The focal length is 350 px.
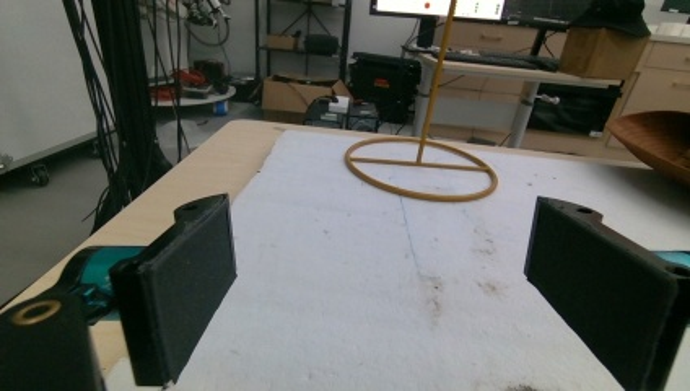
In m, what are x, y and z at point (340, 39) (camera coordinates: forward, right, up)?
(3.132, -0.039, 1.383)

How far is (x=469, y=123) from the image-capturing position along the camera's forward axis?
1940 mm

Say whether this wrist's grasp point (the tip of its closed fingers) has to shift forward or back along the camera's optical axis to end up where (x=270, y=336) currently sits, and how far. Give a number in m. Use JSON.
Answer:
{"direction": "forward", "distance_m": 0.060}

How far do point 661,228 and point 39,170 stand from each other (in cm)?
218.8

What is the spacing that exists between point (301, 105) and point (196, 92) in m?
0.782

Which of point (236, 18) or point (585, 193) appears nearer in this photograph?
point (585, 193)

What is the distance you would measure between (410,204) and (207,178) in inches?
7.65

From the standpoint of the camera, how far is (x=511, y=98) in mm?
2585

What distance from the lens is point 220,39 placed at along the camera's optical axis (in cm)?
306.7

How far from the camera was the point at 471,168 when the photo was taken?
15.46 inches

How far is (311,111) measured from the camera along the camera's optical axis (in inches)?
65.67

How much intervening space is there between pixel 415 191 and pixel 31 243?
60.36 inches

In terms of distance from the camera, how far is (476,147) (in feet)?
1.557

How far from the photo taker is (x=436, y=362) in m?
0.168

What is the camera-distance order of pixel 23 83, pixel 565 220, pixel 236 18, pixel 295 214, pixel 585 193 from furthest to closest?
pixel 236 18 > pixel 23 83 > pixel 585 193 > pixel 295 214 > pixel 565 220

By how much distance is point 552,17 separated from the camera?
5.585 ft

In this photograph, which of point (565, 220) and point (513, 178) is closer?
point (565, 220)

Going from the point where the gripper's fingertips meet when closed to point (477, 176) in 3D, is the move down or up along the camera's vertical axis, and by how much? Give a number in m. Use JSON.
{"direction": "up", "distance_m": 0.028}

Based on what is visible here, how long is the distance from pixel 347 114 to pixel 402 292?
1547mm

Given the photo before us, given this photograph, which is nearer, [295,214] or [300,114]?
[295,214]

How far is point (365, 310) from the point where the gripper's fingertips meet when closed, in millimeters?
98

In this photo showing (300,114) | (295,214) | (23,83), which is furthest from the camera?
(300,114)

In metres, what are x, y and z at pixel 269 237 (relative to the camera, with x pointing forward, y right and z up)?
(0.249, -0.053, -0.029)

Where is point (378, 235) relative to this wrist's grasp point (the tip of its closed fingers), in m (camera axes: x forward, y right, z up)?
(0.149, 0.015, -0.022)

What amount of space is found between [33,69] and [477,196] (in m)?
2.104

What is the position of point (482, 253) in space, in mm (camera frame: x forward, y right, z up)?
(253, 98, -41)

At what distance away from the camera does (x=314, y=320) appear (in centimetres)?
18.5
